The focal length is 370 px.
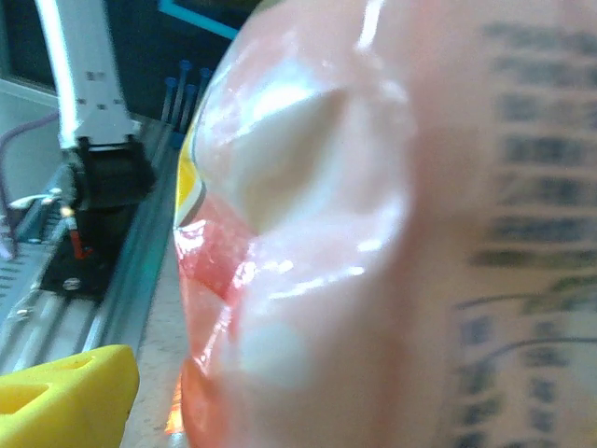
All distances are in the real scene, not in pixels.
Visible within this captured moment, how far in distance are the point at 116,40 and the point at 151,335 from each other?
1.621 ft

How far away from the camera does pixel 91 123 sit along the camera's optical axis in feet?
1.217

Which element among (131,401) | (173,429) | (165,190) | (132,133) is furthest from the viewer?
(165,190)

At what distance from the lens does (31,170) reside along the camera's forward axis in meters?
0.512

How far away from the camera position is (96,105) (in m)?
0.372

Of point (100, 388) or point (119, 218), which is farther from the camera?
point (119, 218)

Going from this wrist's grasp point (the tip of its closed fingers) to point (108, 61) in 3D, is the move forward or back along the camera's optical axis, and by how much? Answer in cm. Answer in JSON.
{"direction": "forward", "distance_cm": 28.0}

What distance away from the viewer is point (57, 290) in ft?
1.314

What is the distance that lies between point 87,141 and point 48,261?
6.13 inches

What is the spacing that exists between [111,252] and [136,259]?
0.034 m

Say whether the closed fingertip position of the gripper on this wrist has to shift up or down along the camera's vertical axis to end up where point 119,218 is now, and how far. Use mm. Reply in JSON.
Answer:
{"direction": "up", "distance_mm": 45}

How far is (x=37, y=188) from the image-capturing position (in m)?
0.497

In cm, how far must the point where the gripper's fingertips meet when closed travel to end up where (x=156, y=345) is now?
37.1

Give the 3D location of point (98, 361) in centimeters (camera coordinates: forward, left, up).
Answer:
(7.9, 4.4, -2.9)

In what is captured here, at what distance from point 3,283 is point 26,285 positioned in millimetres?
21

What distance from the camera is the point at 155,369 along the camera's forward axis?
393 millimetres

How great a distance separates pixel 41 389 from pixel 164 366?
36.6cm

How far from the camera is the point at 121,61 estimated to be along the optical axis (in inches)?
24.73

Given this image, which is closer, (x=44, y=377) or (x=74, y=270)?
(x=44, y=377)

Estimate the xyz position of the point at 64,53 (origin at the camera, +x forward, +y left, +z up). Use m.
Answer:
(0.348, 0.226, 0.168)

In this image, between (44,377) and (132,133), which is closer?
(44,377)

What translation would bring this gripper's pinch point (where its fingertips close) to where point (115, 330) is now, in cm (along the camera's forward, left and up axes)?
(31.0, 20.7, -8.0)

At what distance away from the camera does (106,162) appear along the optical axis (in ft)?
1.250

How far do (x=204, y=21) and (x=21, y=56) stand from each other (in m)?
0.318

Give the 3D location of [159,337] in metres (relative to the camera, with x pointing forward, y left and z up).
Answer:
(0.420, 0.162, -0.127)

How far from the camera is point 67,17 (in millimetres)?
345

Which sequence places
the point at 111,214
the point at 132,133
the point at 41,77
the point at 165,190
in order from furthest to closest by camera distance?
1. the point at 41,77
2. the point at 165,190
3. the point at 111,214
4. the point at 132,133
